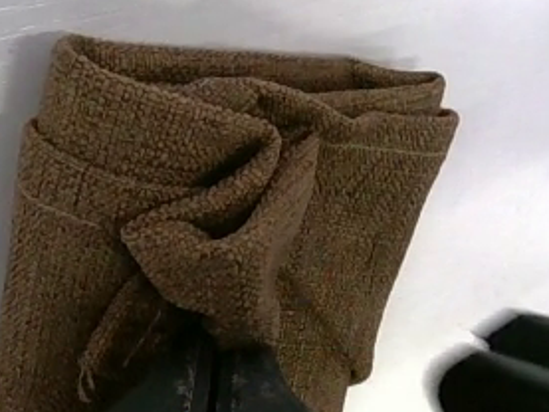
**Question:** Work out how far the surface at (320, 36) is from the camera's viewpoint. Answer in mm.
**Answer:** The depth is 143 mm.

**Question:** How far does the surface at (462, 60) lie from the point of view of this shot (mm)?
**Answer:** It's 172 mm away.

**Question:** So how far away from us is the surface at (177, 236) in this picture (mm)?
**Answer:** Approximately 110 mm.

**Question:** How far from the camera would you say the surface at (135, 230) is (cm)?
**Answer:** That's 11.1 cm.

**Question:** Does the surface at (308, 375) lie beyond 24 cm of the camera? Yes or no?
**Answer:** no

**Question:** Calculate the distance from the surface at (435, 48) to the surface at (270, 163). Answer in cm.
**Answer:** Around 6.2 cm.

